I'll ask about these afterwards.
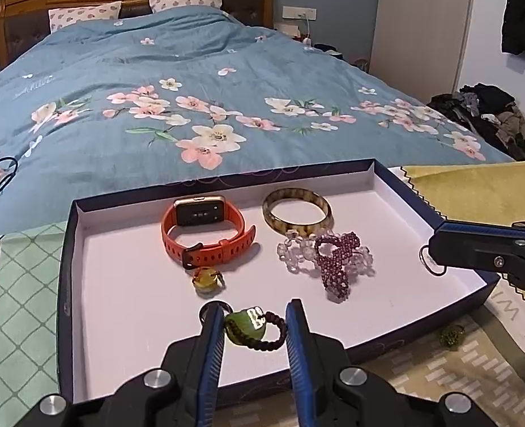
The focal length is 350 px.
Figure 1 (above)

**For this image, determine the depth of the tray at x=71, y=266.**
8.7 in.

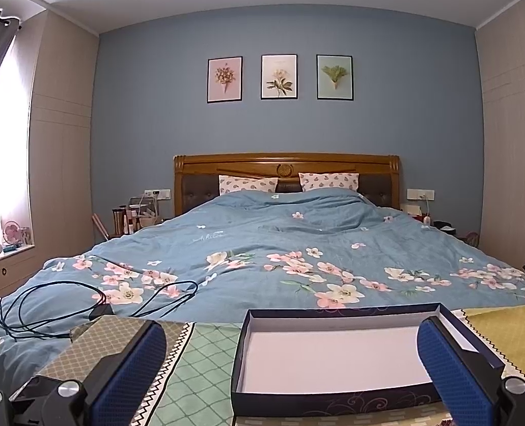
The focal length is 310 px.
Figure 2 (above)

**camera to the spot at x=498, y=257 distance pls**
79.1 in.

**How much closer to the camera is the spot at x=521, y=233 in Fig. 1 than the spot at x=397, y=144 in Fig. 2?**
87.3 in.

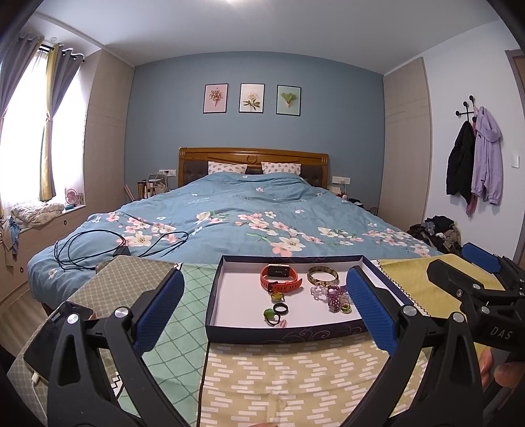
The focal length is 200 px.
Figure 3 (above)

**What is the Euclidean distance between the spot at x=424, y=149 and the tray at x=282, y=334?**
90.7 in.

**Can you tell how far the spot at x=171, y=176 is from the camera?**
93.6 in.

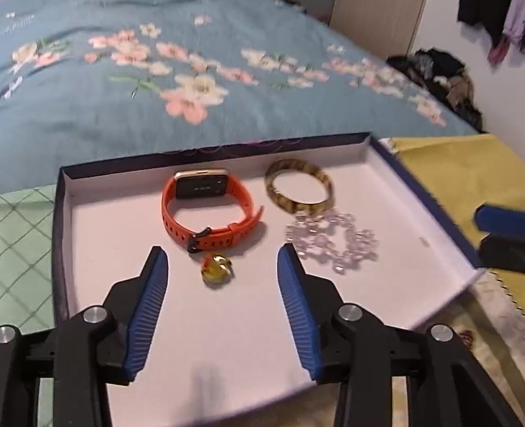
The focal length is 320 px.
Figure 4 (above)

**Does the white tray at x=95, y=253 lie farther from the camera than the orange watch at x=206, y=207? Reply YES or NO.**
NO.

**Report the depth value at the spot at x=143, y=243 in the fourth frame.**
8.1 in.

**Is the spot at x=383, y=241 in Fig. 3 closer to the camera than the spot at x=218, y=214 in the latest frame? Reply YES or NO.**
NO.

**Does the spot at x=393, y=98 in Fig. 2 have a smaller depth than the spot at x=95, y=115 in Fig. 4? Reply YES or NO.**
NO.

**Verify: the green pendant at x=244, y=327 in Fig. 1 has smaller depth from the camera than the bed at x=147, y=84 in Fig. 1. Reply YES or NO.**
YES.

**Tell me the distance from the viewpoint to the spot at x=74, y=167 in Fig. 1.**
17.9 in.

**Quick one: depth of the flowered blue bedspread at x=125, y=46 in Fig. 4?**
21.5 in.

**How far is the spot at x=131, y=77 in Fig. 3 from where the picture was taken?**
77.1 in.

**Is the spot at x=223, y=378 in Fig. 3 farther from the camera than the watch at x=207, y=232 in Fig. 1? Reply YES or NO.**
NO.

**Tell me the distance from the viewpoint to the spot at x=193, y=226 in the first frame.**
11.5 in.

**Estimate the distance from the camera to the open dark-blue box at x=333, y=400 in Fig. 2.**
9.7 in.

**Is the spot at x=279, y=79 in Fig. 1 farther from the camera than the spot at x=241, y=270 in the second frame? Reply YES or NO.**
YES.

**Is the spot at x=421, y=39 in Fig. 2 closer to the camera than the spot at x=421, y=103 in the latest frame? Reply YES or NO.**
NO.

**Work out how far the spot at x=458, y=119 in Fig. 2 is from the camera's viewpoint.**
88.7 in.

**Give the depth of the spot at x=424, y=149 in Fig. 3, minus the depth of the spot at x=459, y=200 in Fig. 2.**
-30.5 in.

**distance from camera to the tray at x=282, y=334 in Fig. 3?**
8.1 in.

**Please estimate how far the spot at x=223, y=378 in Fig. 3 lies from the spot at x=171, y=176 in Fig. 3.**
101.8 in.

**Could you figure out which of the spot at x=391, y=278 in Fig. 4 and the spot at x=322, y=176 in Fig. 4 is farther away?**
The spot at x=322, y=176 in Fig. 4.

